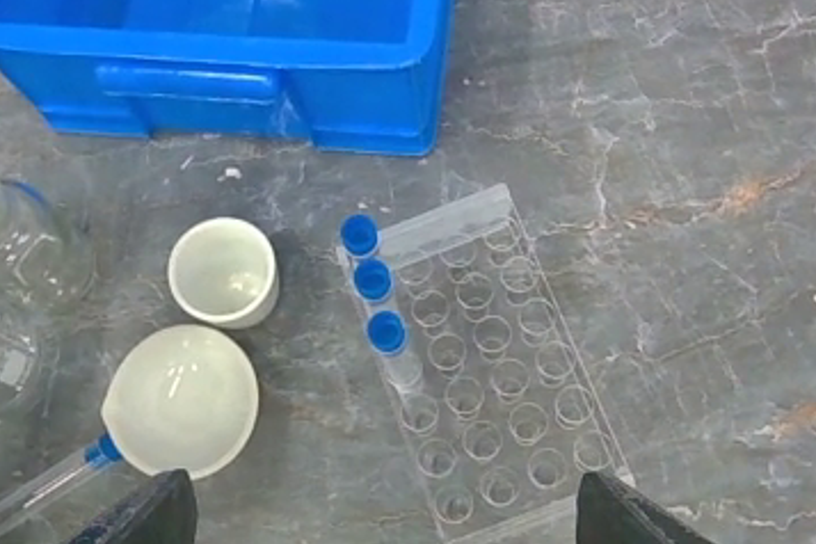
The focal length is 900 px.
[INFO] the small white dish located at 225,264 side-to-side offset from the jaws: 7.1 centimetres to the left
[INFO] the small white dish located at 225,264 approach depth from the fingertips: 20.7 centimetres
